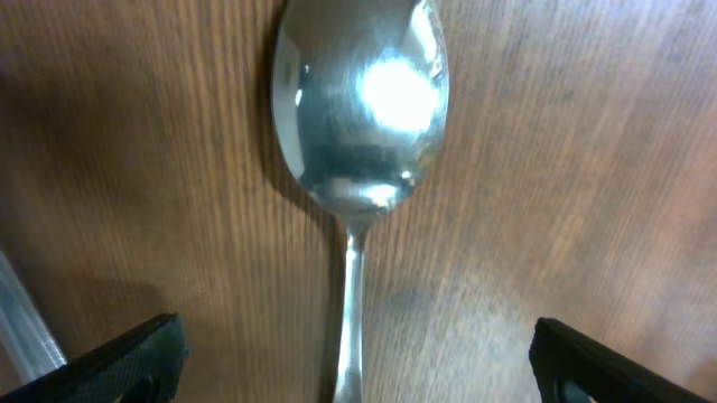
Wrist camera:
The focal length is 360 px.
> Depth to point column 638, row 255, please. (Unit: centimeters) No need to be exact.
13
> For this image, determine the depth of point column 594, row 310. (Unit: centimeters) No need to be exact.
14
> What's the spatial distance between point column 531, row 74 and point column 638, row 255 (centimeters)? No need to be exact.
8
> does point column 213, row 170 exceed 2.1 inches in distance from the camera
Yes.
